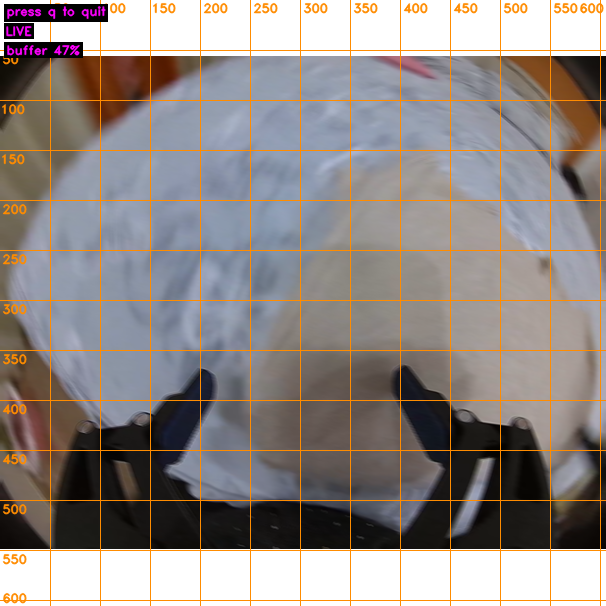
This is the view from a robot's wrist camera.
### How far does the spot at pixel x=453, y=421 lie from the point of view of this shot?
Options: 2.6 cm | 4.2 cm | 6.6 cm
6.6 cm

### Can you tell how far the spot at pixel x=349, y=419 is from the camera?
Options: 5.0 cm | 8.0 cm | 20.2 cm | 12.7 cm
12.7 cm

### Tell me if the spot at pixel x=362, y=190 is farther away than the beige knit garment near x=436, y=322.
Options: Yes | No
Yes

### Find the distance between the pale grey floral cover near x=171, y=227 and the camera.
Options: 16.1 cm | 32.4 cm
16.1 cm

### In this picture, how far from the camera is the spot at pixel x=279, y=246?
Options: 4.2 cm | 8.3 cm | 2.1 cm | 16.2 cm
16.2 cm

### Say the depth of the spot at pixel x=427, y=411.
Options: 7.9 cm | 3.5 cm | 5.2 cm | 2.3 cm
7.9 cm

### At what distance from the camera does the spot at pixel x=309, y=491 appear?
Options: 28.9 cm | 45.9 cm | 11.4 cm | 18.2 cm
11.4 cm

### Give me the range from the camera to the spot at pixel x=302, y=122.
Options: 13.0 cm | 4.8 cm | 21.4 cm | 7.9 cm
21.4 cm

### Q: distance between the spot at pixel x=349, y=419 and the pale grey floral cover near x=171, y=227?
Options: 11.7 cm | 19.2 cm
19.2 cm

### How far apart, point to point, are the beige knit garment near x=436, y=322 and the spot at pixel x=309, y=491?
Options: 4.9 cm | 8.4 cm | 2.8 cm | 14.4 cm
14.4 cm

